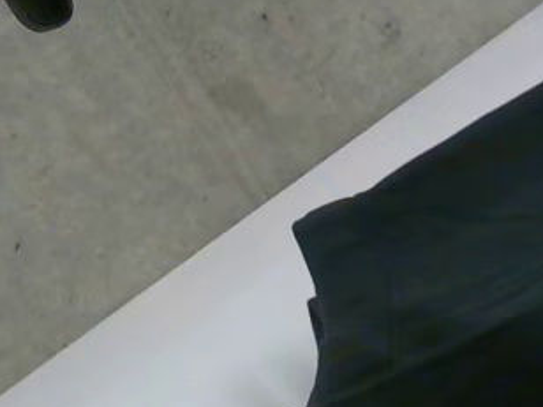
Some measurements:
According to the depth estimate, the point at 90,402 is 509 millimetres from the camera.
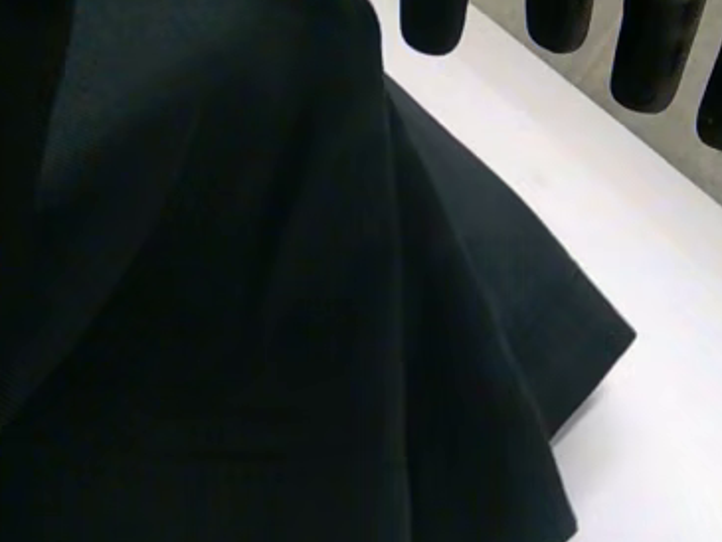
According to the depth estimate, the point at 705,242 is 563 millimetres from the camera.
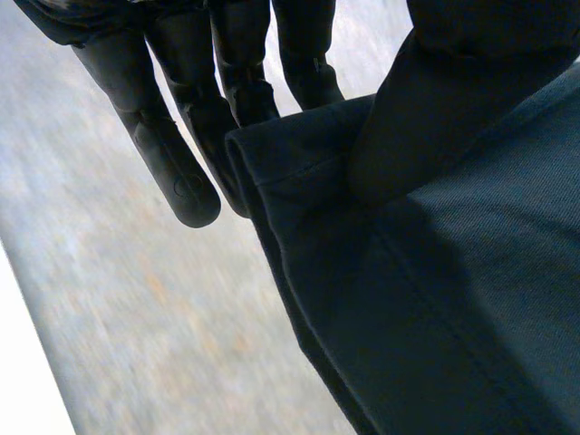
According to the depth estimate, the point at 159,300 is 690 millimetres from the camera.
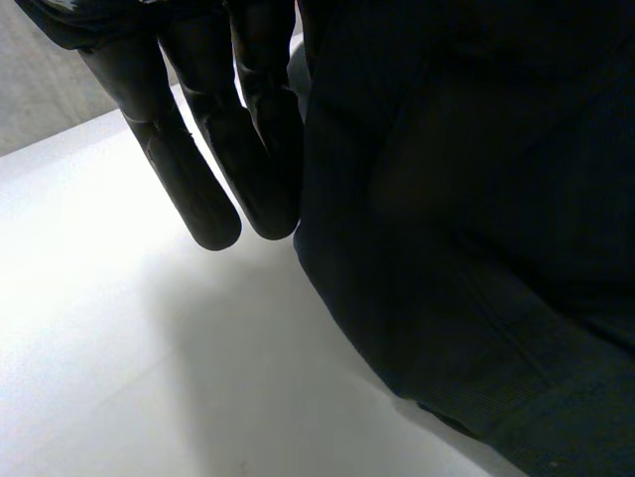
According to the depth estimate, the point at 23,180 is 436 millimetres from the camera.
